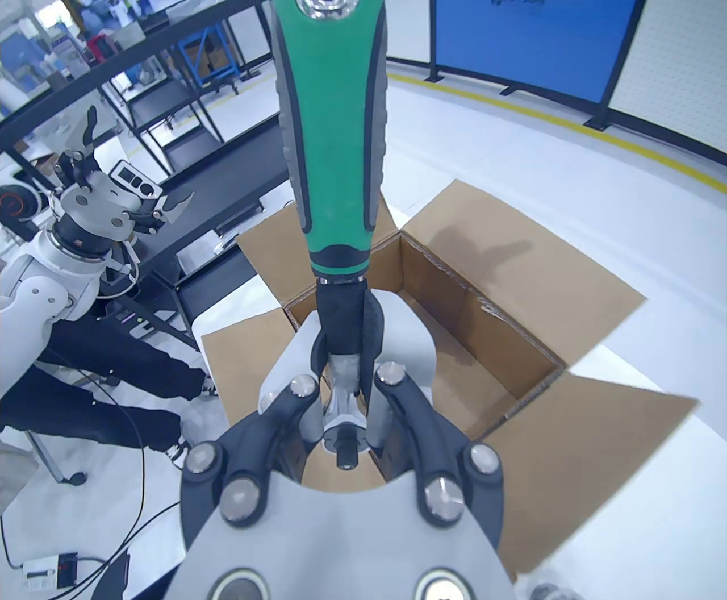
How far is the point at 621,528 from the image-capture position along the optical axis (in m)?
0.310

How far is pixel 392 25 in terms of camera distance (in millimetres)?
2441

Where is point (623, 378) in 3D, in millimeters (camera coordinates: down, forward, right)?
(136, 400, 422)

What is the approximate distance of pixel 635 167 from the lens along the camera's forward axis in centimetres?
146.3

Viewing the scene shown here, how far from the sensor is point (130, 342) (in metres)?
0.844

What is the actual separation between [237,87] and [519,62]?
3.150 m

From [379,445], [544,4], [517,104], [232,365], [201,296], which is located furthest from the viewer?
[517,104]

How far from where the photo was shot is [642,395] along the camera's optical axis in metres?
0.201

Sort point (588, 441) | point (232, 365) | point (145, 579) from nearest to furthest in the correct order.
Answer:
point (588, 441)
point (232, 365)
point (145, 579)

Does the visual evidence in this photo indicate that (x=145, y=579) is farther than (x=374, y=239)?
Yes

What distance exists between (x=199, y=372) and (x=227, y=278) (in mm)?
446

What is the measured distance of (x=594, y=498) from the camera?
16.7cm

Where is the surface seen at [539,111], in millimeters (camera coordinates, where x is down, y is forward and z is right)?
(-1313, 1898, 1350)

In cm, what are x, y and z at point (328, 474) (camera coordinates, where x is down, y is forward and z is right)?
(18.3, 27.2, -2.6)

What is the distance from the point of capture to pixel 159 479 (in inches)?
40.56

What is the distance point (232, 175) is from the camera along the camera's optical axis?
28.54 inches

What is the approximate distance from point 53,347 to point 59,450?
2.924ft

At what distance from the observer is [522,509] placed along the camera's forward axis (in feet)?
0.621

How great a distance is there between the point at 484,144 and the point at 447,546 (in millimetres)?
2236

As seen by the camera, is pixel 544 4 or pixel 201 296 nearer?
pixel 201 296

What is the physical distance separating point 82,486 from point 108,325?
823 millimetres

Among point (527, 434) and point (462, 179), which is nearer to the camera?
point (527, 434)

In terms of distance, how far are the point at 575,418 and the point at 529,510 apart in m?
0.095
